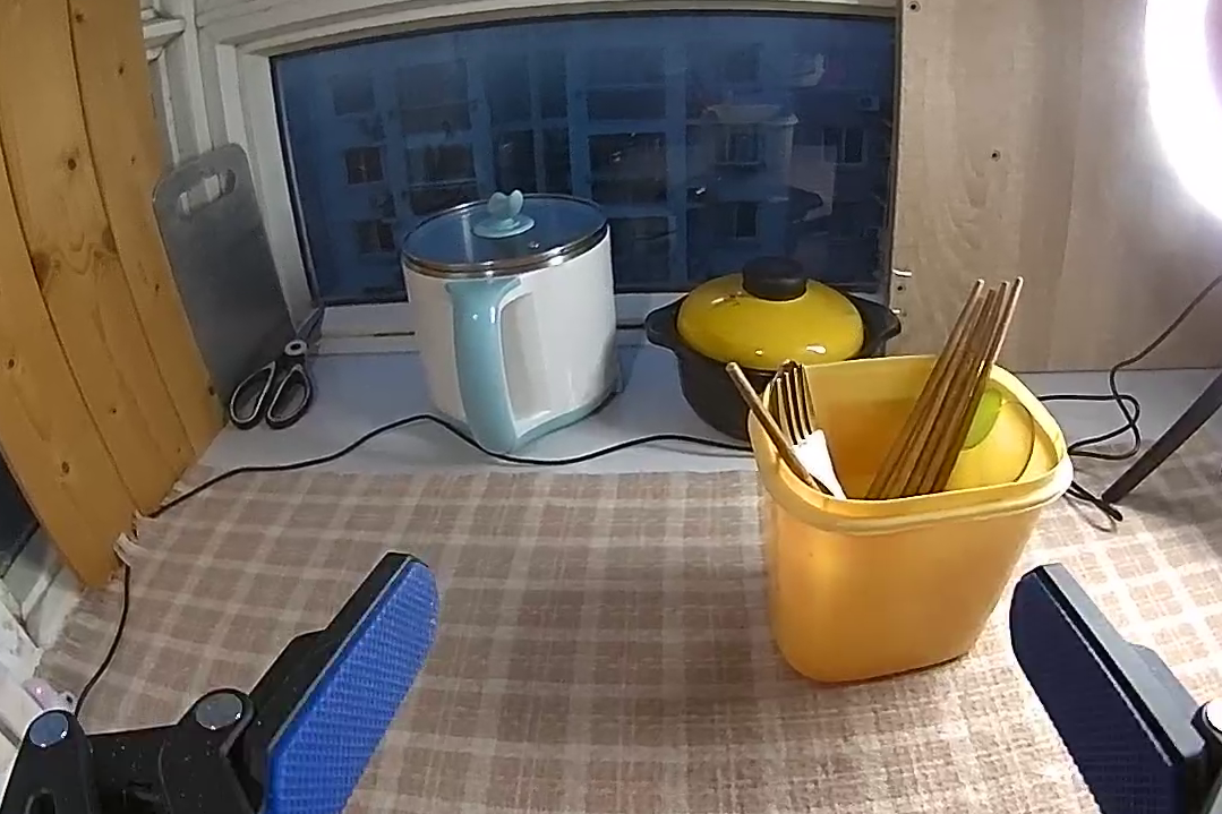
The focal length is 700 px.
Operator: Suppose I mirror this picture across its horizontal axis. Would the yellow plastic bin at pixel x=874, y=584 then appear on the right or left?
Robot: right
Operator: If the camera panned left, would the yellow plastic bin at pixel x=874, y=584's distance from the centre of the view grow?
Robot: yes
